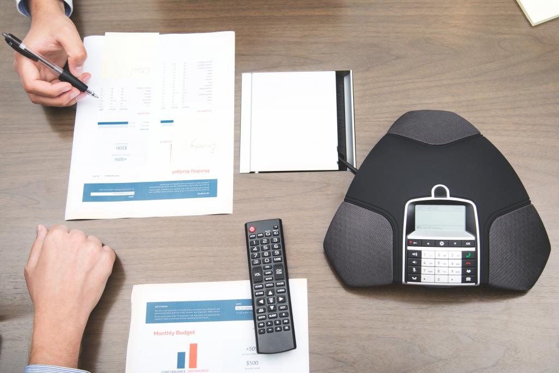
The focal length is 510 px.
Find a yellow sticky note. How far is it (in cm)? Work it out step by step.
Location: (130, 55)
Edge pixels: (101, 62), (158, 48)
Apparent size = sqrt((158 - 101)**2 + (62 - 48)**2) = 59 px
Real size ~ 8.2 cm
Distance = focal length * real size / apparent size = 510 * 8.2 / 59 = 70.9 cm
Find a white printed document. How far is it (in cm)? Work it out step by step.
Location: (154, 126)
Edge pixels: (124, 215), (186, 34)
Apparent size = sqrt((186 - 124)**2 + (215 - 34)**2) = 191 px
Real size ~ 25.6 cm
Distance = focal length * real size / apparent size = 510 * 25.6 / 191 = 68.4 cm
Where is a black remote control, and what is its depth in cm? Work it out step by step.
Location: (269, 286)
Edge pixels: (262, 220), (276, 351)
Apparent size = sqrt((276 - 262)**2 + (351 - 220)**2) = 132 px
Real size ~ 15.5 cm
Distance = focal length * real size / apparent size = 510 * 15.5 / 132 = 59.9 cm
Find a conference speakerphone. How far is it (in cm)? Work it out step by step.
Location: (436, 212)
Edge pixels: (343, 202), (542, 224)
Apparent size = sqrt((542 - 343)**2 + (224 - 202)**2) = 200 px
Real size ~ 23.4 cm
Distance = focal length * real size / apparent size = 510 * 23.4 / 200 = 59.7 cm
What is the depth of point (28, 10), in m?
0.737
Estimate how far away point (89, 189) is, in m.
0.660
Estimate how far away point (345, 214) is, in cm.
61.0
